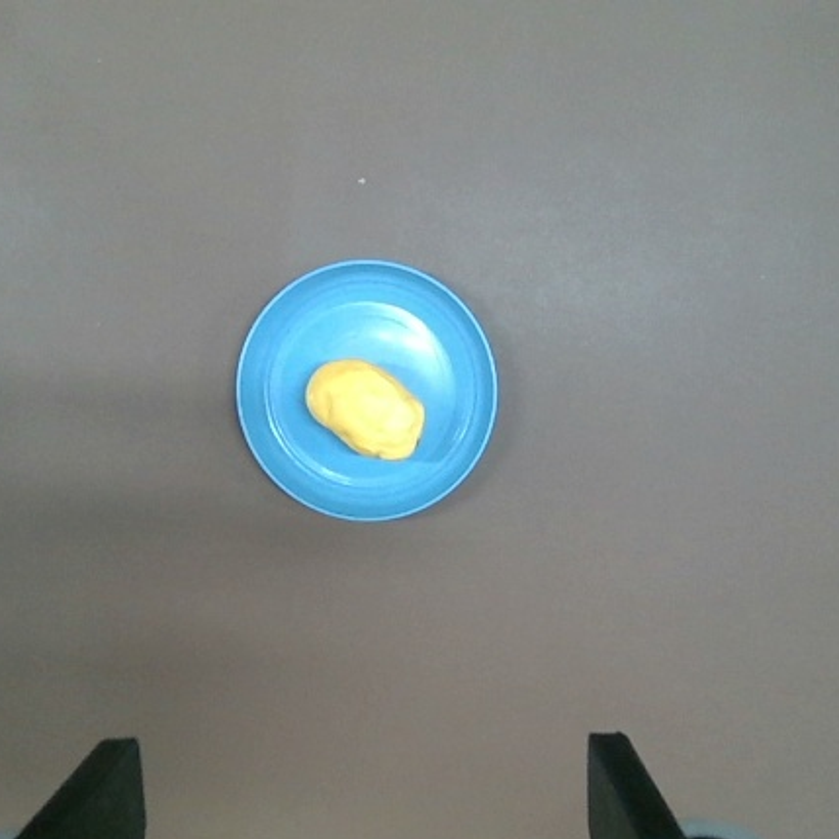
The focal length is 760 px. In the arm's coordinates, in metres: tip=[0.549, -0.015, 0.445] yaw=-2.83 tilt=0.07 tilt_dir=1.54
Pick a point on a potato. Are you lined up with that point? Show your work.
Potato: at (366, 409)
Spot straight below the gripper: (407, 456)
Offset right in the picture: about -0.029 m
Offset up in the picture: about 0.036 m
Picture right, in the arm's axes = (cos(yaw), sin(yaw)) = (cos(-2.83), sin(-2.83)) = (-0.952, -0.307)
Picture up, in the arm's axes = (-sin(yaw), cos(yaw)) = (0.307, -0.952)
Move = offset right * picture right + offset up * picture up = -0.029 * (-0.952, -0.307) + 0.036 * (0.307, -0.952) = (0.039, -0.025) m
Goal = tip + move = (0.549, -0.015) + (0.039, -0.025) = (0.588, -0.040) m
Length of the move = sqrt(0.039^2 + (-0.025)^2) = 0.046 m
Lined up (within 0.02 m)? 0.046 >= 0.02, so no
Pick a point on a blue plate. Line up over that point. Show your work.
Blue plate: at (450, 333)
Spot straight below the gripper: (407, 456)
Offset right in the picture: about 0.033 m
Offset up in the picture: about 0.088 m
Picture right, in the arm's axes = (cos(yaw), sin(yaw)) = (cos(-2.83), sin(-2.83)) = (-0.952, -0.307)
Picture up, in the arm's axes = (-sin(yaw), cos(yaw)) = (0.307, -0.952)
Move = offset right * picture right + offset up * picture up = 0.033 * (-0.952, -0.307) + 0.088 * (0.307, -0.952) = (-0.004, -0.094) m
Goal = tip + move = (0.549, -0.015) + (-0.004, -0.094) = (0.545, -0.109) m
Length of the move = sqrt((-0.004)^2 + (-0.094)^2) = 0.094 m
Already lined up (within 0.02 m)? 0.094 >= 0.02, so no
